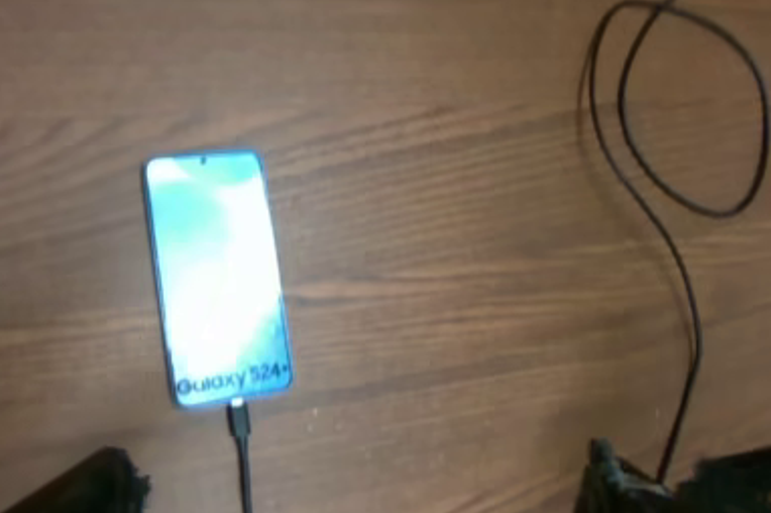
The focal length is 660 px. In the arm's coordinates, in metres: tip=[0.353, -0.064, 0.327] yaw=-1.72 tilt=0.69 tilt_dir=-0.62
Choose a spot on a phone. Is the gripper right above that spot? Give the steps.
Phone: at (225, 324)
Where the gripper would land: (174, 378)
Error right in the picture ~ 0.028 m
Error up in the picture ~ 0.033 m
Picture right, in the arm's axes = (cos(yaw), sin(yaw)) = (cos(-1.72), sin(-1.72)) = (-0.149, -0.989)
Picture up, in the arm's axes = (-sin(yaw), cos(yaw)) = (0.989, -0.149)
Move = error right * picture right + error up * picture up = 0.028 * (-0.149, -0.989) + 0.033 * (0.989, -0.149) = (0.028, -0.033) m
New position = tip + move = (0.353, -0.064) + (0.028, -0.033) = (0.381, -0.097) m
Length of the move = sqrt(0.028**2 + (-0.033)**2) = 0.043 m
Lined up (within 0.02 m)? 0.043 >= 0.02, so no
